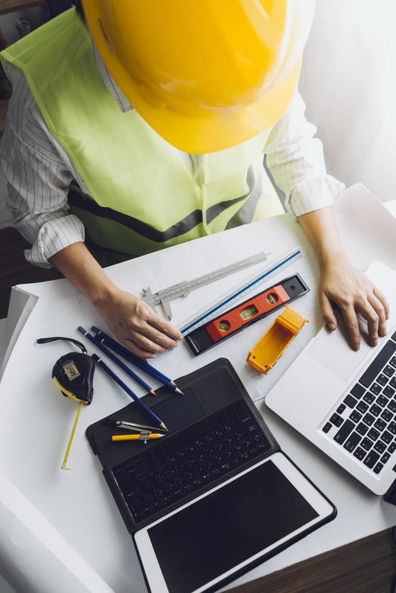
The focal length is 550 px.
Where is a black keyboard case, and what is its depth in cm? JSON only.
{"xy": [173, 412], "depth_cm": 84.7}
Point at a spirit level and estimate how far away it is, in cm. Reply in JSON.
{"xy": [245, 314], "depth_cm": 91.6}
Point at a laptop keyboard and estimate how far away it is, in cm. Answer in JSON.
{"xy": [189, 460], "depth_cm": 81.6}
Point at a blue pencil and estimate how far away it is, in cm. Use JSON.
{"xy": [134, 359], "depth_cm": 87.9}
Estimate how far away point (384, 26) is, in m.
1.141
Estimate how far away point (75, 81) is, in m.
0.820
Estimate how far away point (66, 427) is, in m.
0.838
